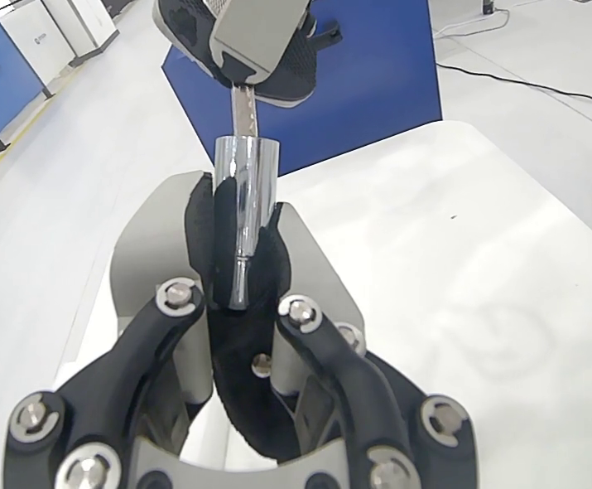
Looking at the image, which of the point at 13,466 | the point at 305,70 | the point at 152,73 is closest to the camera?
the point at 13,466

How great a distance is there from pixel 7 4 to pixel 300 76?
248.55 inches

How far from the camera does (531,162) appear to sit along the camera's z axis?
4.455 feet

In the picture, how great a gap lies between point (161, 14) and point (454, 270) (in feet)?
1.242

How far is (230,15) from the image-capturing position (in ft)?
0.346

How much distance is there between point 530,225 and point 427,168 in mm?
152

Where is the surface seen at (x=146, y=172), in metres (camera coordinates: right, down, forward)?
(-0.852, -0.408, 2.172)

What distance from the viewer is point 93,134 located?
297.6 centimetres

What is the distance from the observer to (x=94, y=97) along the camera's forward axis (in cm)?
378.2

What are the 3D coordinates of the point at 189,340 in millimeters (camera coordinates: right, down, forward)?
(-22, 20, 81)

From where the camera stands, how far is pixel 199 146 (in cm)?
220.2

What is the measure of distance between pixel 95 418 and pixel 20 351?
1.779 meters

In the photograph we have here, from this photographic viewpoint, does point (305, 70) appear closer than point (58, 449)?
No

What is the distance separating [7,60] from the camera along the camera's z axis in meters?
4.008

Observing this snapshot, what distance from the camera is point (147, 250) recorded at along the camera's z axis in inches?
3.66

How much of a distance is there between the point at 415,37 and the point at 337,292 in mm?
613

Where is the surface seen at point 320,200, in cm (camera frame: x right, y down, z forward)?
(3.3, -6.2, 56.9)

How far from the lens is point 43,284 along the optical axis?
1721 millimetres

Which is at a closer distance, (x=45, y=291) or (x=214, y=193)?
(x=214, y=193)

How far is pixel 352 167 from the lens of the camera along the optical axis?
598 millimetres

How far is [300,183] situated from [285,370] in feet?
1.753

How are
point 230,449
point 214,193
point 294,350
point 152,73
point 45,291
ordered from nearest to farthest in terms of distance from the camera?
point 294,350 < point 214,193 < point 230,449 < point 45,291 < point 152,73

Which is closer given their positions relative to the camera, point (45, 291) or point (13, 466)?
point (13, 466)
